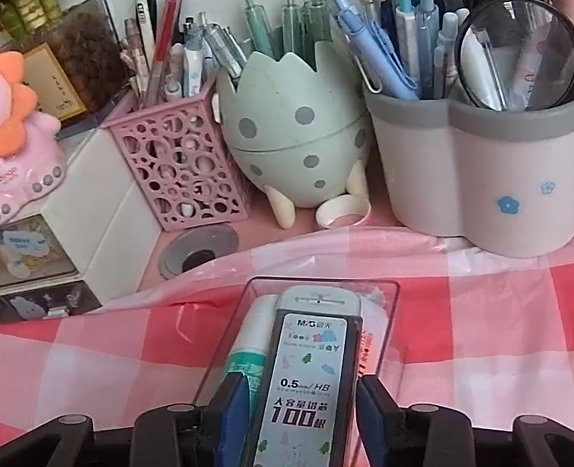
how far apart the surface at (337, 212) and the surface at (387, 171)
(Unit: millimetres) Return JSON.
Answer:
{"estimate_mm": 48}
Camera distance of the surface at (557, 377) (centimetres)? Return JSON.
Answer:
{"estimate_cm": 19.2}
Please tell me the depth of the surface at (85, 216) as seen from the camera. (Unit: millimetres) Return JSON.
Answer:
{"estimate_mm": 279}
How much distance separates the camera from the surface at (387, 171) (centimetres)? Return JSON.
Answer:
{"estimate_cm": 27.7}
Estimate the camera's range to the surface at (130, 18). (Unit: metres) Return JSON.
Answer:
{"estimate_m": 0.294}
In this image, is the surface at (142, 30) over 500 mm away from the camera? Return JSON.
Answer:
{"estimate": false}
